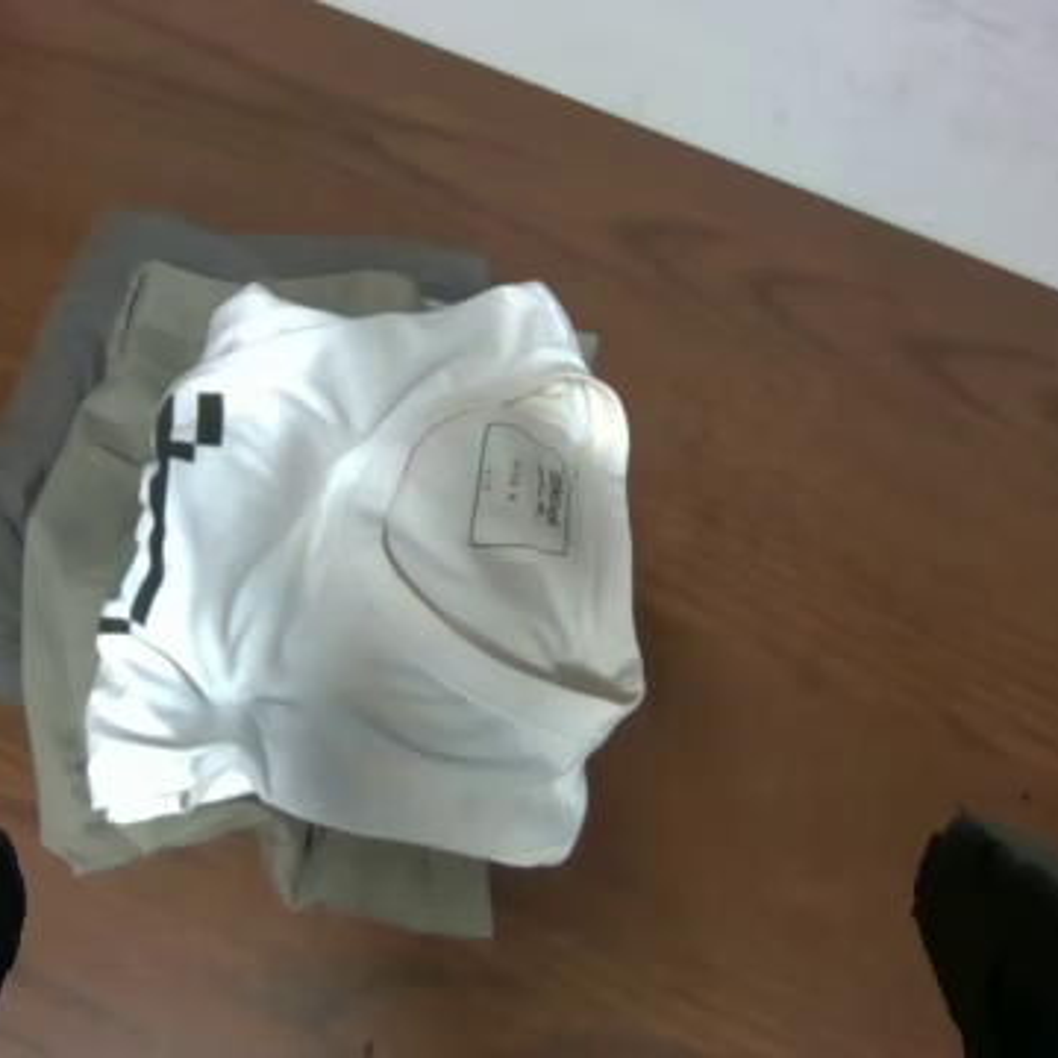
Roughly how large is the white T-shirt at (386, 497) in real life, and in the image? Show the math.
Real size ≈ 20.5 cm
Edge pixels: (351, 831), (405, 317)
Size in the image = √((405 − 351)² + (831 − 317)²) = 517 px
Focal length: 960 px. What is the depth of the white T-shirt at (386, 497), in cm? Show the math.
Distance from the camera = focal length × real size / size in the image = 960 × 20.5 / 517 = 38.1 cm
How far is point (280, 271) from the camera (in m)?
0.52
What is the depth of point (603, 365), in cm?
55.4
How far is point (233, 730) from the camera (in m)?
0.35
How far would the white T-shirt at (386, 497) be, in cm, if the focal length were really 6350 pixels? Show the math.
Distance from the camera = focal length × real size / size in the image = 6350 × 20.5 / 517 = 251.8 cm
